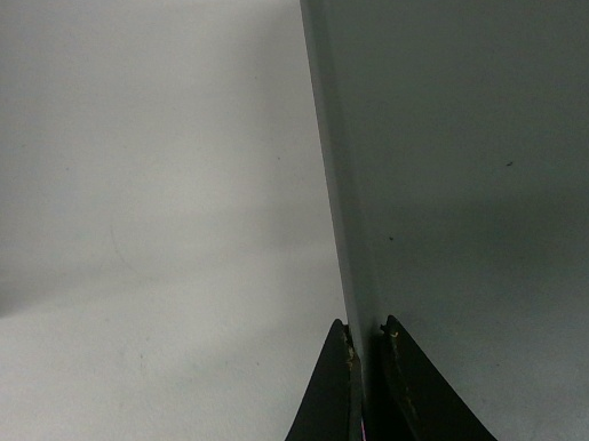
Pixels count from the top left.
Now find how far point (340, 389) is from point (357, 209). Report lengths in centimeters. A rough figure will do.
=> approximately 6 centimetres
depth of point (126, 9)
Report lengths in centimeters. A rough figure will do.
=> approximately 19 centimetres
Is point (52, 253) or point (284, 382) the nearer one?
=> point (284, 382)
